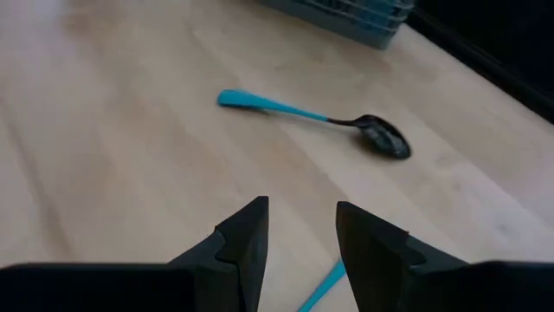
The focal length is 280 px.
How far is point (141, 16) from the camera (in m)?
0.331
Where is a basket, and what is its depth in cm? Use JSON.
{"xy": [366, 20], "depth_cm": 35.4}
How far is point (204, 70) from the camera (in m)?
0.296
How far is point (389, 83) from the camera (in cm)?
33.6
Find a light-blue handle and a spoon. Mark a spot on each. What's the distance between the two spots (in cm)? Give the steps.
Light-blue handle: at (234, 98), depth ≈ 27.2 cm
Spoon: at (387, 142), depth ≈ 26.8 cm
Difference across the image ≈ 15.3 cm
Depth difference = 27.2 − 26.8 = 0.4 cm
Distance = √(difference across the image² + depth difference²) = √(15.3² + 0.4²) = 15.3 cm
